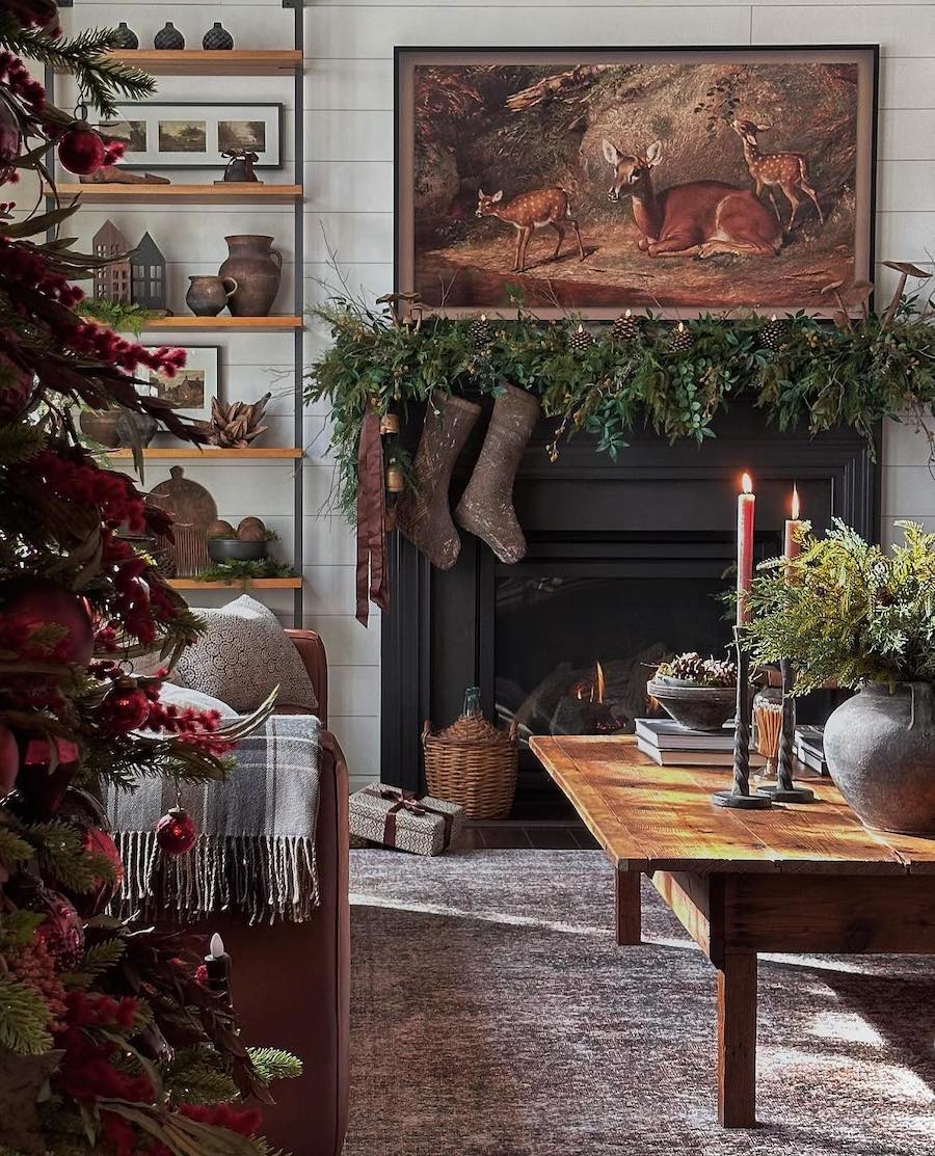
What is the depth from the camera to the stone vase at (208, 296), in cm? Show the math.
Edge pixels: (185, 295), (235, 295)
Real size parallel to the image plane: about 16.9 cm
Size in the image = 235 - 185 = 50 px
Focal length: about 1360 px
Depth = focal length * real size / size in the image = 1360 * 16.9 / 50 = 459.7 cm
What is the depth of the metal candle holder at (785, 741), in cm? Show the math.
Edge pixels: (782, 660), (808, 804)
Real size parallel to the image plane: about 26.6 cm
Size in the image = sqrt((808 - 782)^2 + (804 - 660)^2) = 146 px
Depth = focal length * real size / size in the image = 1360 * 26.6 / 146 = 247.8 cm
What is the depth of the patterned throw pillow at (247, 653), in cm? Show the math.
Edge pixels: (176, 671), (307, 672)
Real size parallel to the image plane: about 30.5 cm
Size in the image = sqrt((307 - 176)^2 + (672 - 671)^2) = 131 px
Depth = focal length * real size / size in the image = 1360 * 30.5 / 131 = 316.6 cm
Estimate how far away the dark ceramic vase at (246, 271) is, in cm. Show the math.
Edge pixels: (250, 234), (250, 317)
Real size parallel to the image plane: about 28.3 cm
Size in the image = 317 - 234 = 83 px
Depth = focal length * real size / size in the image = 1360 * 28.3 / 83 = 463.7 cm
